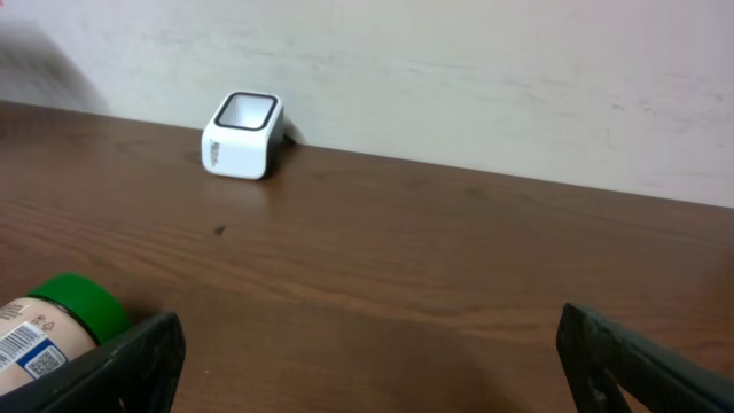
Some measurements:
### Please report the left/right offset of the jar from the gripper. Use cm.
left 17.3

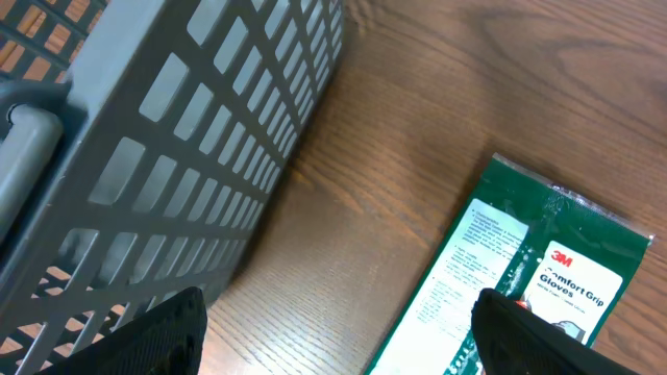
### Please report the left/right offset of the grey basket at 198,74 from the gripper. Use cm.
left 6.1

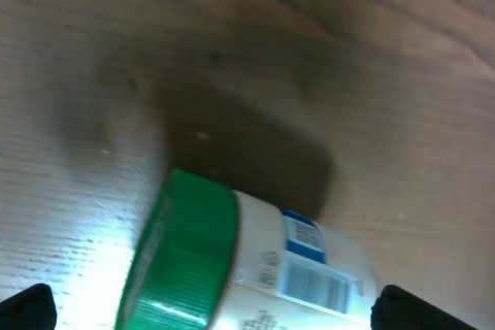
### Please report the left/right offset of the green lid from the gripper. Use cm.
left 0.8

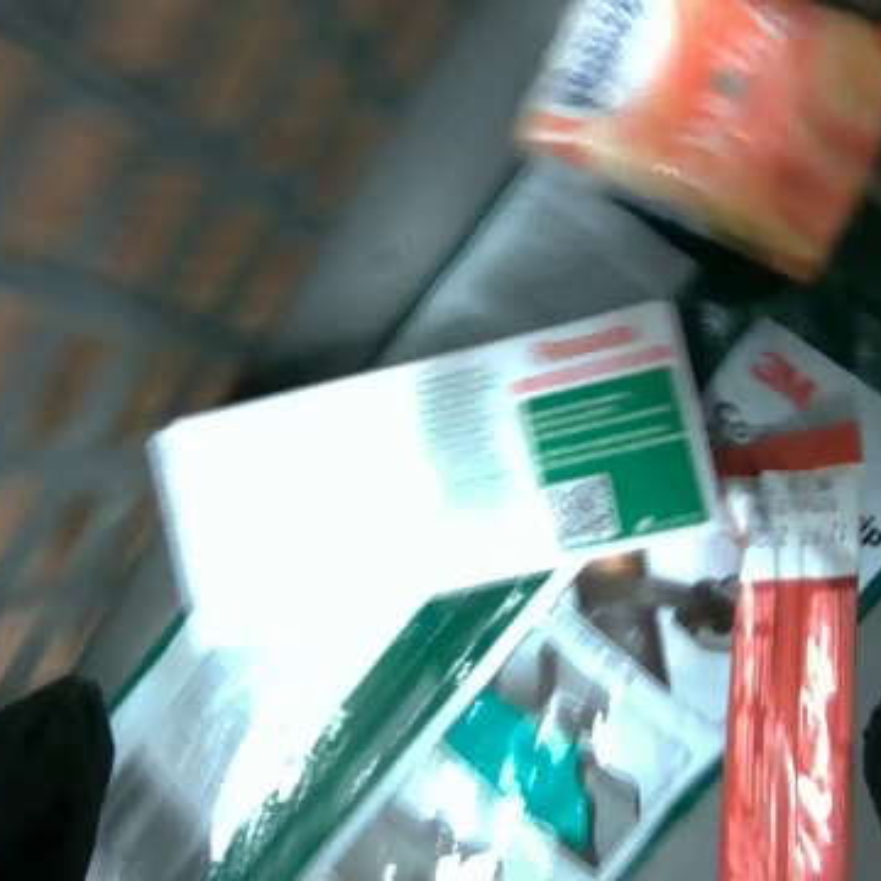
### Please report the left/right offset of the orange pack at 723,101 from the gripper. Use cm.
right 5.3

